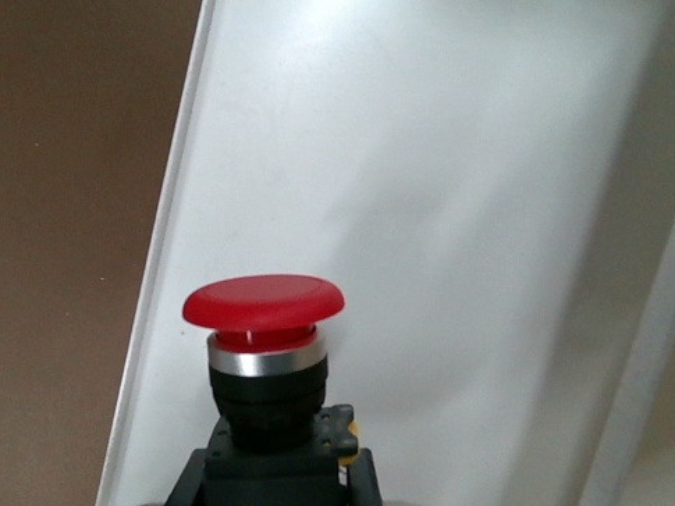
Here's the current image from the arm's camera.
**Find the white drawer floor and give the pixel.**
[468, 193]

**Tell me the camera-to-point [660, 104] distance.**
It's about 19.5 cm away.

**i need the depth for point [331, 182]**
19.5 cm, roughly.

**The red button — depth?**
Around 12.5 cm.

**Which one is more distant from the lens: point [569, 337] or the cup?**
I'd need a view that shows the cup, and this one doesn't.

